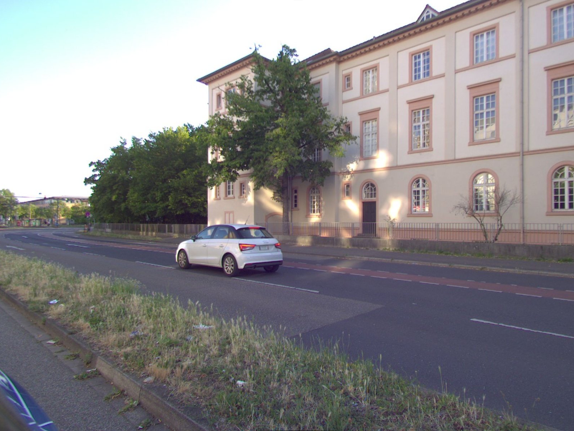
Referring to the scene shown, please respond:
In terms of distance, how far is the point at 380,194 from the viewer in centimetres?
2289

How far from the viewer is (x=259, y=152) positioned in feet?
73.1

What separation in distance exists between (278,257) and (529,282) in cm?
681

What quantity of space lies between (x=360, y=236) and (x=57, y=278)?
18.4m

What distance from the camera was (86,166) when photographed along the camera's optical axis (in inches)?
1820

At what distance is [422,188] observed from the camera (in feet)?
69.2

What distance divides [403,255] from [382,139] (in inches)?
381

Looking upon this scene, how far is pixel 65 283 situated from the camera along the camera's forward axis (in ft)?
24.4

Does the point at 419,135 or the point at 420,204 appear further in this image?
the point at 420,204

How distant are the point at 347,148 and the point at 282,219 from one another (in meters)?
6.66

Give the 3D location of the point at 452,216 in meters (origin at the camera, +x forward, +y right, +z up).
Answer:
(19.67, 9.27, -0.08)

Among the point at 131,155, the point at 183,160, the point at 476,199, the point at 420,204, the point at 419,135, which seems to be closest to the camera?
the point at 476,199

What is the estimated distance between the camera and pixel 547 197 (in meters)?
16.6

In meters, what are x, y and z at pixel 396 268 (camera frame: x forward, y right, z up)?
(12.39, 3.85, -1.81)

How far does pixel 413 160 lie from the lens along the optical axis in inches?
845

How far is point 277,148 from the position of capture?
1934 cm

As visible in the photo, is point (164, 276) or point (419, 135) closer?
point (164, 276)

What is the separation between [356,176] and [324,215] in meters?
3.57

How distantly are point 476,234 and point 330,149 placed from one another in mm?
9450

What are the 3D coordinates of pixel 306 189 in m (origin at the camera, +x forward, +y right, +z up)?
(26.74, 1.52, 1.92)

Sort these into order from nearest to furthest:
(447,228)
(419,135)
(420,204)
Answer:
(447,228), (419,135), (420,204)

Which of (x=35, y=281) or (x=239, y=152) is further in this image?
(x=239, y=152)

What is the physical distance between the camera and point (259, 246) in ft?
29.6
